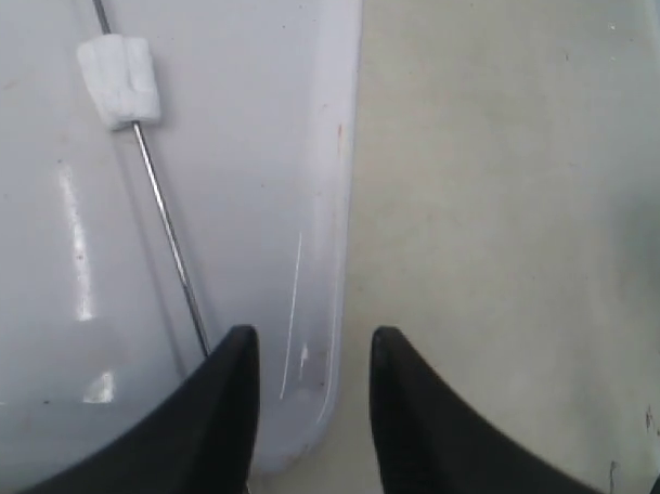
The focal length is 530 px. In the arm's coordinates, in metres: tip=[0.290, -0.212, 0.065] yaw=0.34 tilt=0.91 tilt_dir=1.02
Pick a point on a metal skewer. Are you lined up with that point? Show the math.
Metal skewer: pixel (189, 294)
Going straight down, the gripper lands at: (158, 347)
Error right in the picture ≈ 0.010 m
Error up in the picture ≈ 0.017 m
Picture right, in the arm's axes = (cos(yaw), sin(yaw)) = (cos(0.34), sin(0.34)) = (0.943, 0.333)
Picture up, in the arm's axes = (-sin(yaw), cos(yaw)) = (-0.333, 0.943)
Move = error right × picture right + error up × picture up = 0.010 × (0.943, 0.333) + 0.017 × (-0.333, 0.943) = (0.004, 0.019) m
Goal = tip + move = (0.290, -0.212) + (0.004, 0.019) = (0.294, -0.193) m
Length of the move = √(0.004² + 0.019²) = 0.019 m
Lined up (within 0.02 m)? 0.019 < 0.02, so yes
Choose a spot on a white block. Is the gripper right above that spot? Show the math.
White block: pixel (114, 61)
Going straight down, the gripper lands at: (158, 347)
Error right in the picture ≈ -0.019 m
Error up in the picture ≈ 0.090 m
Picture right, in the arm's axes = (cos(yaw), sin(yaw)) = (cos(0.34), sin(0.34)) = (0.943, 0.333)
Picture up, in the arm's axes = (-sin(yaw), cos(yaw)) = (-0.333, 0.943)
Move = error right × picture right + error up × picture up = -0.019 × (0.943, 0.333) + 0.090 × (-0.333, 0.943) = (-0.048, 0.079) m
Goal = tip + move = (0.290, -0.212) + (-0.048, 0.079) = (0.242, -0.133) m
Length of the move = √((-0.048)² + 0.079²) = 0.092 m
Lined up (within 0.02 m)? 0.092 ≥ 0.02, so no
